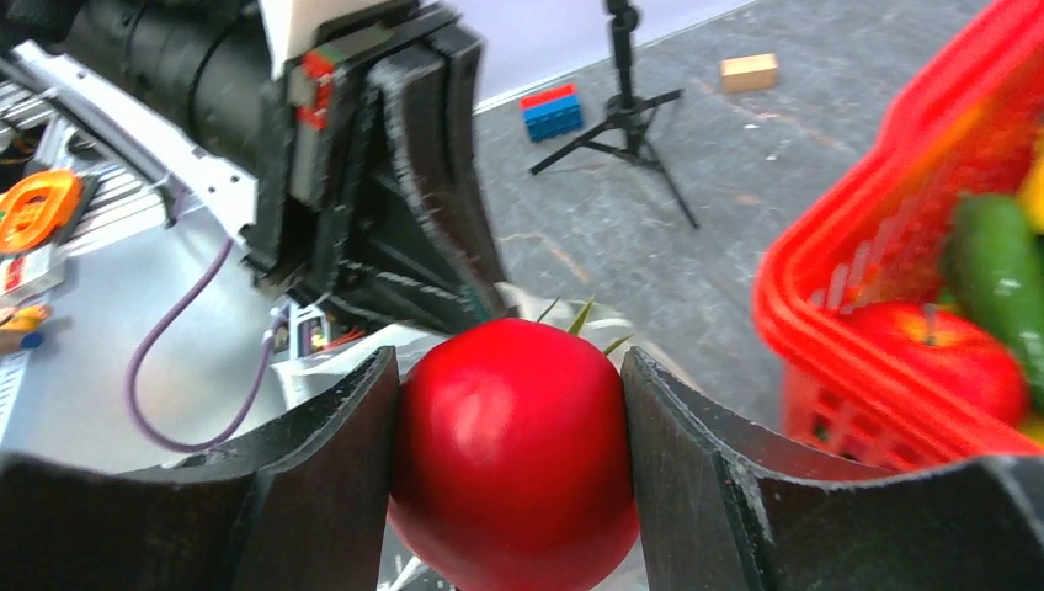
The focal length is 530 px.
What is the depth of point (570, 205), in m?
0.542
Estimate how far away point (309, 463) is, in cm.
7.9
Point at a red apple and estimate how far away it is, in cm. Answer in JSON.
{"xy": [919, 333], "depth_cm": 22.8}
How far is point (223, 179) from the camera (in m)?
0.388
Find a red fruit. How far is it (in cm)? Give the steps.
Position in the image: (512, 514)
Edge pixels: (394, 454), (628, 454)
Size in the image = 628 − 394 = 234 px
Physical size ≈ 5.7 cm
Depth = focal length × physical size / size in the image = 530 × 5.7 / 234 = 12.9 cm
